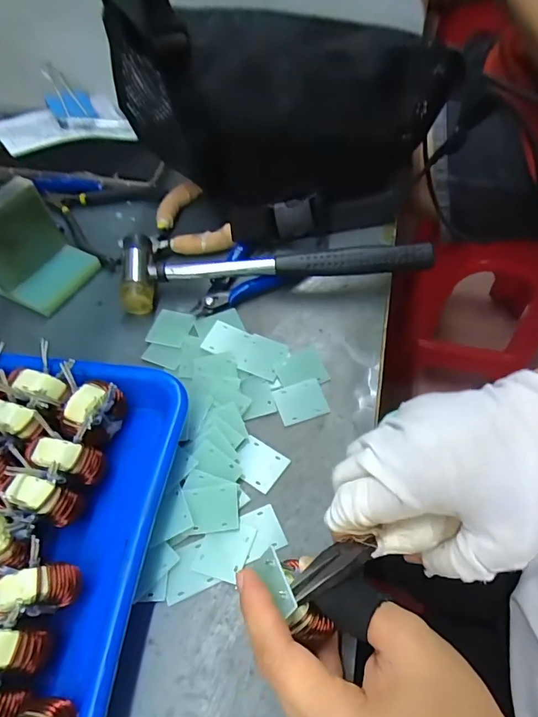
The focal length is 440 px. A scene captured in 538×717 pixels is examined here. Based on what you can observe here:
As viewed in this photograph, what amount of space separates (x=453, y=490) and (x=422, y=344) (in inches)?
39.47

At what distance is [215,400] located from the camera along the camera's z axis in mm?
314

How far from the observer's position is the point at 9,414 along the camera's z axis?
0.912ft

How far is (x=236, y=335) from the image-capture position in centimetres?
35.0

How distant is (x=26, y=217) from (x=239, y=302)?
17.3cm

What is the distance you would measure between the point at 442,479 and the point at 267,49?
0.441 metres

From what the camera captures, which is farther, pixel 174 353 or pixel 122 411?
pixel 174 353

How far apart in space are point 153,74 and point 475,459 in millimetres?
358

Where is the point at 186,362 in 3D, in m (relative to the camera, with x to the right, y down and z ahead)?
(-0.061, 0.007, 0.342)

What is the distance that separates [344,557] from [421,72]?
42.7 cm

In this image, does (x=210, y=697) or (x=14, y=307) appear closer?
(x=210, y=697)

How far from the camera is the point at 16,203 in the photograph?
0.373 meters

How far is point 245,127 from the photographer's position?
435 mm

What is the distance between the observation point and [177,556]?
25.0 centimetres

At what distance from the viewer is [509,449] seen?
16.9 cm

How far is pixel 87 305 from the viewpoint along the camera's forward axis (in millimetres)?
393

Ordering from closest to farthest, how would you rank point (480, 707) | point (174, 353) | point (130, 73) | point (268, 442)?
point (480, 707) → point (268, 442) → point (174, 353) → point (130, 73)

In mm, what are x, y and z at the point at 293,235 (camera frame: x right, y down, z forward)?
(24, -103, 417)

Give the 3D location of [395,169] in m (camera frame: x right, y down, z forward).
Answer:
(0.125, -0.177, 0.458)

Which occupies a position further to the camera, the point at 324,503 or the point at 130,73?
the point at 130,73

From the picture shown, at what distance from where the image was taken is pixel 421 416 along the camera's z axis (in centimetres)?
20.6

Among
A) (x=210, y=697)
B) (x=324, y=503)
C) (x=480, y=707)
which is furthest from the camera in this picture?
(x=324, y=503)

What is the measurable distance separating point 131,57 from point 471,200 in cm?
67.2
